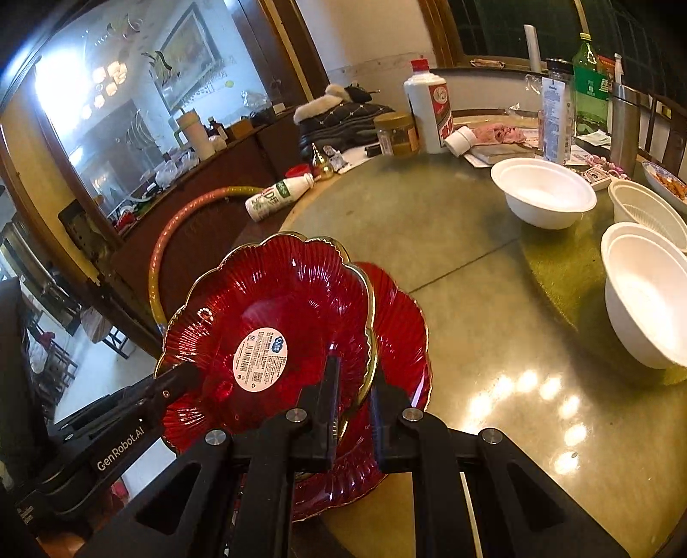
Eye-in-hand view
Taking depth into account, the round table at column 494, row 309 and the surface at column 466, row 305 are 29 millimeters apart.
The depth of the red plate at column 275, row 309 is 180 millimeters.
Between the round table at column 494, row 309 and the jar at column 396, row 133, the greater distance from the camera belongs to the jar.
Along the camera's viewing axis, the surface at column 284, row 253 is 180 millimeters out.
The distance from the jar at column 396, row 133 to the surface at column 305, row 509 is 503 millimeters.
The white bottle at column 430, row 110 sits 359 millimeters from the camera.
The surface at column 320, row 425 has a depth from the camera of 76 millimeters.
